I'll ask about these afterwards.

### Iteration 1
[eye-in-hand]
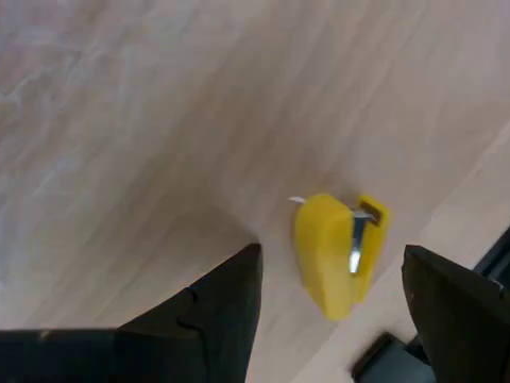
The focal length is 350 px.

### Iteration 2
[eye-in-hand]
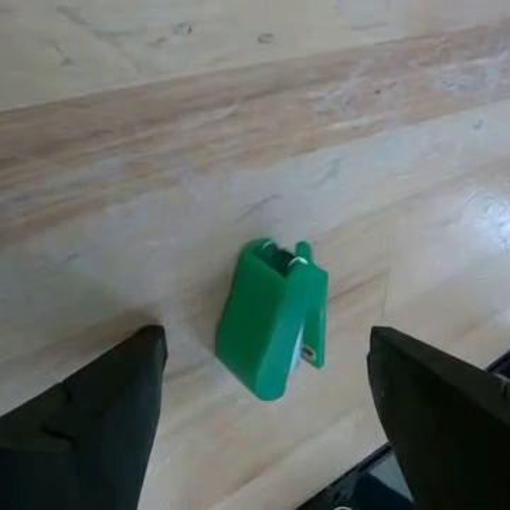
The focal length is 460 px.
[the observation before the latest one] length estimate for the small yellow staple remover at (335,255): 4 cm.
